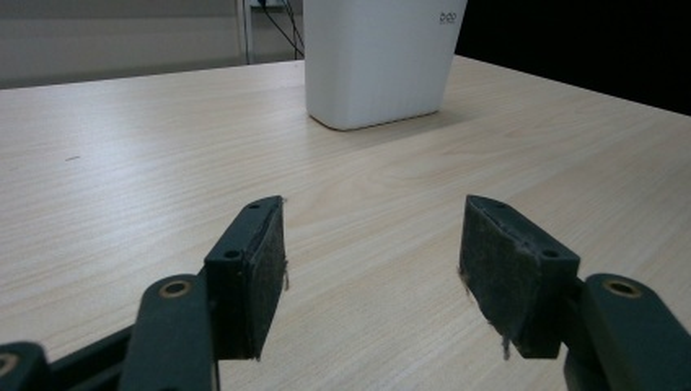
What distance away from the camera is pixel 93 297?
15.2 cm

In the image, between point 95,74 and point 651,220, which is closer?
point 651,220

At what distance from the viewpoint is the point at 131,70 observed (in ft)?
4.105

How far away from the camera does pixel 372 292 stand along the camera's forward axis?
164mm

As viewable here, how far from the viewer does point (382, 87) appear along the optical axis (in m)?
0.310

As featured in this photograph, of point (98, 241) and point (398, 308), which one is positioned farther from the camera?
point (98, 241)

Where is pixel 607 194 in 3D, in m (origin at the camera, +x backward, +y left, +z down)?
(-0.251, -0.187, -0.001)

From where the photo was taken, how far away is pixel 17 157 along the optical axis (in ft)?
0.810

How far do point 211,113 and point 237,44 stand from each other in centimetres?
131.9

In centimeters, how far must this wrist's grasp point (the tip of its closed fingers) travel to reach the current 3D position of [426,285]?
7.2

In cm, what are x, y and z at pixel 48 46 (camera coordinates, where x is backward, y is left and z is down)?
(-107.8, 91.4, -45.8)

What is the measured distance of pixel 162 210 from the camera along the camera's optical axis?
8.09 inches

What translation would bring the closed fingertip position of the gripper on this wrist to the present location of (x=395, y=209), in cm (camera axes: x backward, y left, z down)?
(-10.7, -2.1, 0.1)

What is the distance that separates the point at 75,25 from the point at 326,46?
1234 mm

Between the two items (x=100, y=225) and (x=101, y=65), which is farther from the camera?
(x=101, y=65)

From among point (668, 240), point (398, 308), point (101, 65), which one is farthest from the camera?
point (101, 65)

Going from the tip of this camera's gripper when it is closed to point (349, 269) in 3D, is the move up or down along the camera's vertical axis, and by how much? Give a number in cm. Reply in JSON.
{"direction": "down", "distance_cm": 2.9}

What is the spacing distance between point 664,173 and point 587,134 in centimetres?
7.7

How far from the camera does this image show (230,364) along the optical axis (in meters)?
0.127

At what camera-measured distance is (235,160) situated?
0.262 metres

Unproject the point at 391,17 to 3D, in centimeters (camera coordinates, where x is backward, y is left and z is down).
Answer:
(-27.8, -3.6, -14.1)

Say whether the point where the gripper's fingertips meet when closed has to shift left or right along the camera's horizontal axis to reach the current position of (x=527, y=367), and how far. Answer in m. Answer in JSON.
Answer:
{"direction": "right", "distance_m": 0.061}

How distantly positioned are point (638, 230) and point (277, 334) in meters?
0.224

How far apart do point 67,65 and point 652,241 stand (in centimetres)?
148.7

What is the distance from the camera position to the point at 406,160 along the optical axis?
0.277m

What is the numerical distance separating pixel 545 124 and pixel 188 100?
1.205 ft

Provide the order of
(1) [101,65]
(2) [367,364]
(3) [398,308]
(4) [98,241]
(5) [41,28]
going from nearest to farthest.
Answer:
(2) [367,364]
(3) [398,308]
(4) [98,241]
(5) [41,28]
(1) [101,65]
